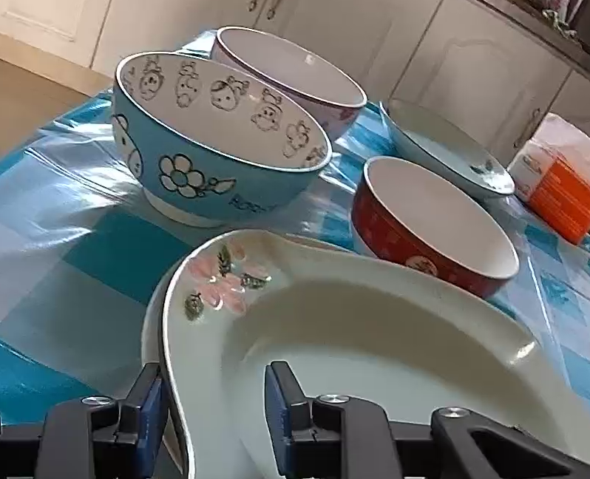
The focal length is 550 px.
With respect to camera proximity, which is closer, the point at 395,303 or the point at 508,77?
the point at 395,303

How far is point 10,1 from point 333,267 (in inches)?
59.78

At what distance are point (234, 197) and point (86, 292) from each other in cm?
7.8

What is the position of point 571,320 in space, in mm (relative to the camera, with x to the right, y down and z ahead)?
(240, 68, 431)

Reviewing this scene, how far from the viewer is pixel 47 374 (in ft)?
0.59

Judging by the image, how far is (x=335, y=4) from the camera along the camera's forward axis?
125.9 cm

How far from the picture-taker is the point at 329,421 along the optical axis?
0.345 ft

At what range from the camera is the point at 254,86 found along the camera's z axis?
1.063ft

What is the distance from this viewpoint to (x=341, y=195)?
39.0 centimetres

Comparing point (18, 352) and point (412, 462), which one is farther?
point (18, 352)

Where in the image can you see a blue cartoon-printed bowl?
[219, 144]

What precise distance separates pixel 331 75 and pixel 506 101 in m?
1.05

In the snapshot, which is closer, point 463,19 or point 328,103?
point 328,103

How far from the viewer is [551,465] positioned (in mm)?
79

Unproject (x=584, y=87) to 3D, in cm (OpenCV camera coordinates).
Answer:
(76.7, -39.1, 127.4)

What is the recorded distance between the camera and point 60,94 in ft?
4.57

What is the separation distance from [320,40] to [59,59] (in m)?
0.72

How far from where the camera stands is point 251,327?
0.19 meters
